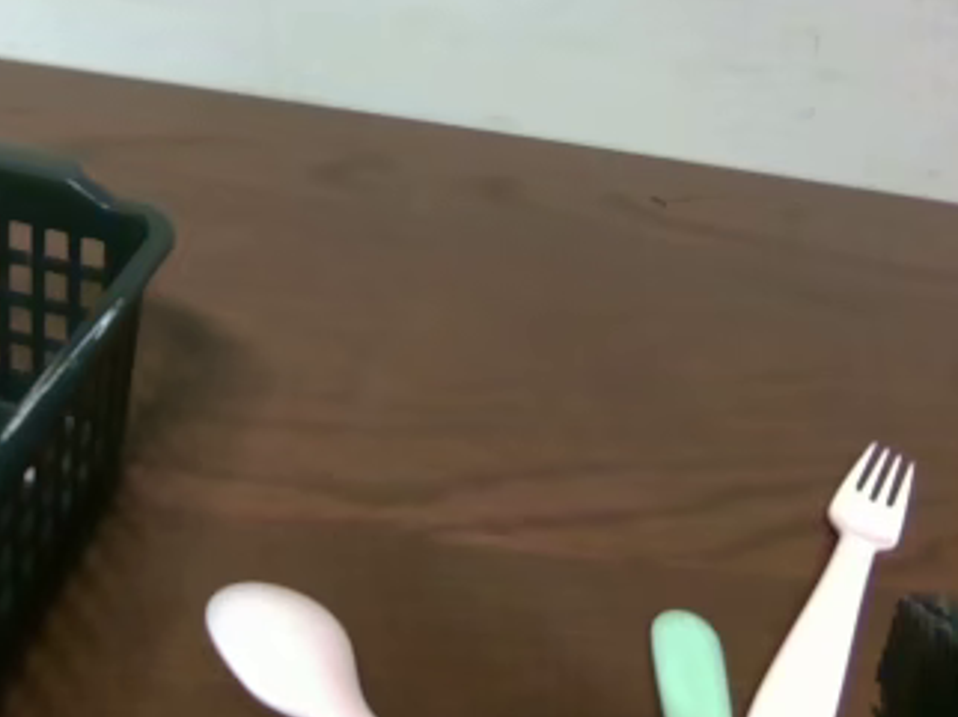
From the camera's view, would pushing the fork located at (831, 608) on its left side make it slide toward the spoon located at (325, 670)?
No.

Swiping the fork located at (831, 608) away from the gripper: right or left, from the camera's view?
Right.

